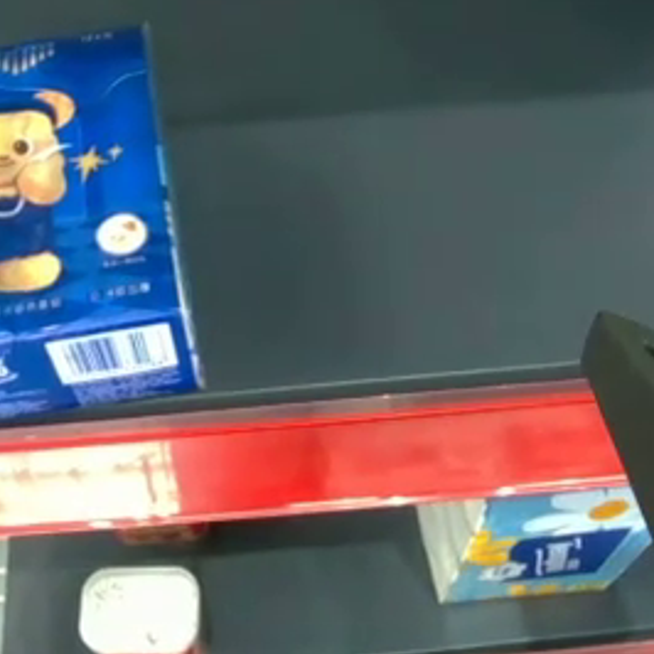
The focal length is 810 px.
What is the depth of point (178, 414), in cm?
28.8
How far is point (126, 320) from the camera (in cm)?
24.4
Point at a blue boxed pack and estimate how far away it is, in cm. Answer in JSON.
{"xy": [13, 200], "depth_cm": 27.1}
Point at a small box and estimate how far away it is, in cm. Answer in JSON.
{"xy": [542, 544], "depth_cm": 56.6}
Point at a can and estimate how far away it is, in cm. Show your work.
Position in the image: (141, 615)
Endpoints: (79, 619), (200, 619)
Span in pixels = 200 - 79 = 121 px
True span ~ 8.7 cm
Depth = focal length * true span / span in pixels = 810 * 8.7 / 121 = 58.2 cm
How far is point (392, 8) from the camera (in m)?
0.393
